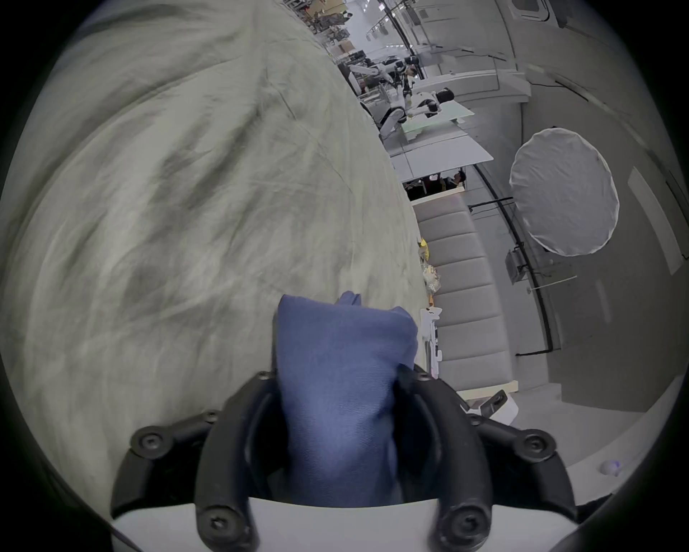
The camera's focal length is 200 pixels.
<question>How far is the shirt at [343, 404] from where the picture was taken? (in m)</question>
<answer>0.08</answer>
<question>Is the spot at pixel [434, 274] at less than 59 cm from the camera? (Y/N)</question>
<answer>N</answer>
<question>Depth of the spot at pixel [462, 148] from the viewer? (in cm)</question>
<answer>231</answer>
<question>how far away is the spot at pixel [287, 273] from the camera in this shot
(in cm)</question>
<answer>11</answer>
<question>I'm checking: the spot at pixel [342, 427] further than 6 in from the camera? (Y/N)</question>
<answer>N</answer>
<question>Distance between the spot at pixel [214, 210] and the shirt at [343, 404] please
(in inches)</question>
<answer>4</answer>
